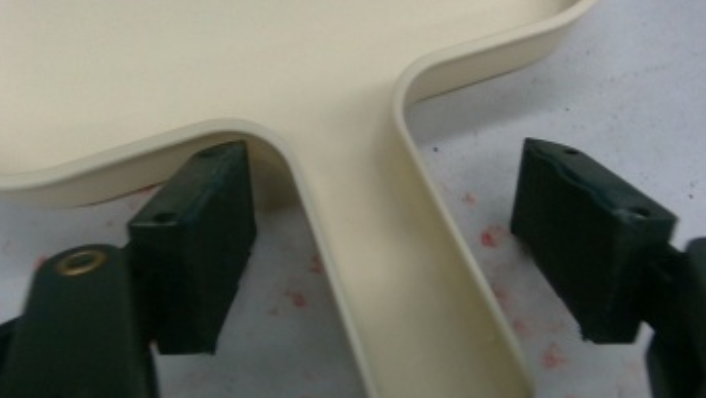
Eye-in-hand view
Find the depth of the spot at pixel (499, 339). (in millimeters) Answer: 91 millimeters
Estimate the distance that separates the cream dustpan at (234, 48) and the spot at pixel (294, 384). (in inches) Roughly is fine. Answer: 3 inches
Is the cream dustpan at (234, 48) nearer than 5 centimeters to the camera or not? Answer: no
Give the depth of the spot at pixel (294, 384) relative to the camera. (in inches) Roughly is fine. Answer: 4 inches
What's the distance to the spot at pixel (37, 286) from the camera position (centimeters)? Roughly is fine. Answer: 6 centimeters
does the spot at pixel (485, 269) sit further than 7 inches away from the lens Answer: no
